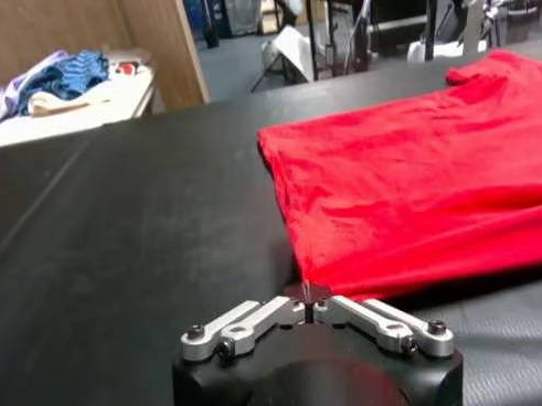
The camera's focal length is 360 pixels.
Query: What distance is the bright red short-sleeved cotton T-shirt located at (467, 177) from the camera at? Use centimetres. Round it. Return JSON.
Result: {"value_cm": 32}
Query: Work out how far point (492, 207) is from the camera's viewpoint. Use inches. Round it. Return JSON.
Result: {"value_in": 11}
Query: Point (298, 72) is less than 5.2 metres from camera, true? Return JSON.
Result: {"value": true}
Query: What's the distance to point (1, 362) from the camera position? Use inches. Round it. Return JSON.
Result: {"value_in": 10}
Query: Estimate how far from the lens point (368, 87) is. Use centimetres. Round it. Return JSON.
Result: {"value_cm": 59}
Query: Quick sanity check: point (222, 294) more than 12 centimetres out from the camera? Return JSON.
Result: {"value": true}
